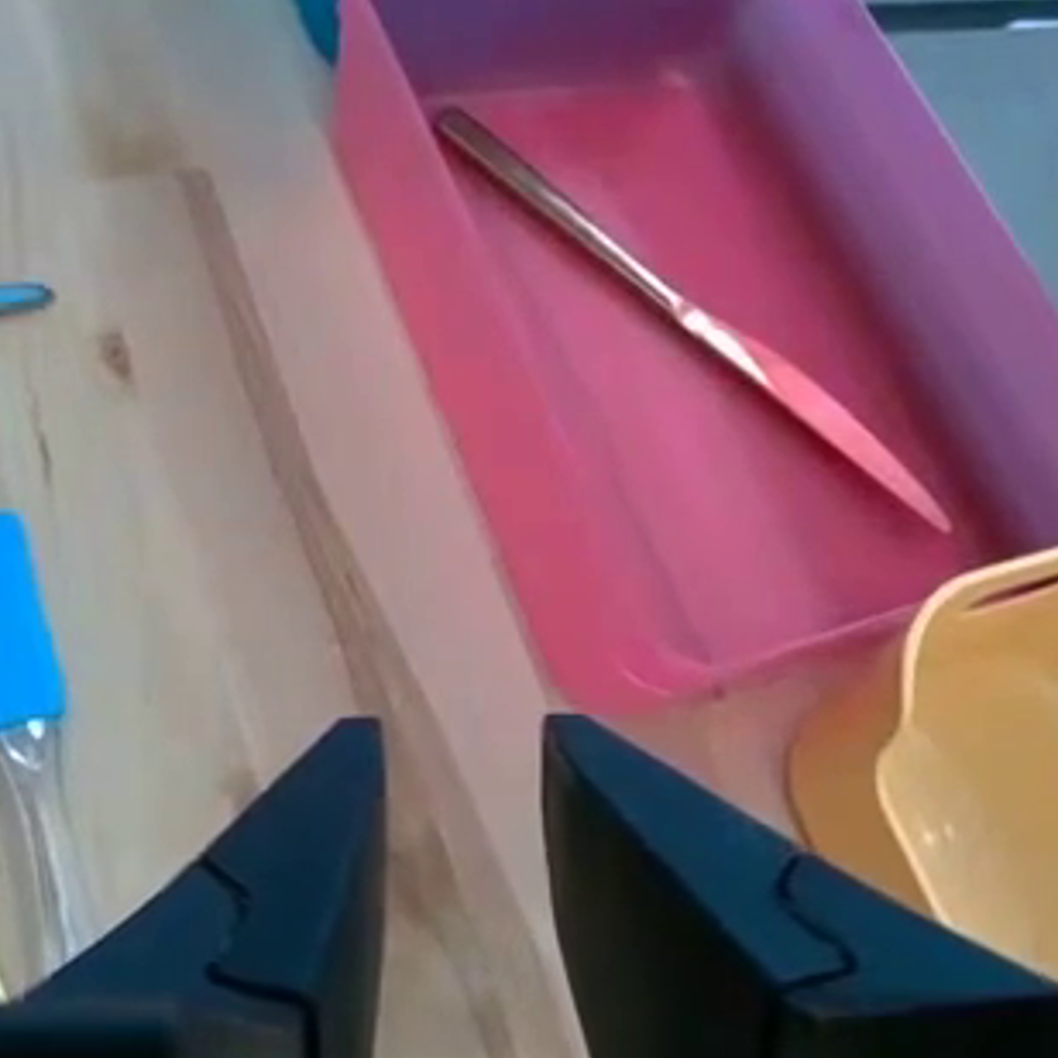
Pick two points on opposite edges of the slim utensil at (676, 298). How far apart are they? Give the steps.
True size ~ 22.2 cm
Edges: (443, 114), (944, 510)
Size in pixels = sqrt((944 - 443)**2 + (510 - 114)**2) = 639 px
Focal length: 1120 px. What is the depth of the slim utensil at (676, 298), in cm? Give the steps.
Depth = focal length * true size / size in pixels = 1120 * 22.2 / 639 = 38.9 cm
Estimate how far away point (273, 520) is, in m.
0.33
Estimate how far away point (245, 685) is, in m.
0.30
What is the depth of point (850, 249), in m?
0.41
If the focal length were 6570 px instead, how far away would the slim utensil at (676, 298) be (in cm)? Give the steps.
Depth = focal length * true size / size in pixels = 6570 * 22.2 / 639 = 228.3 cm
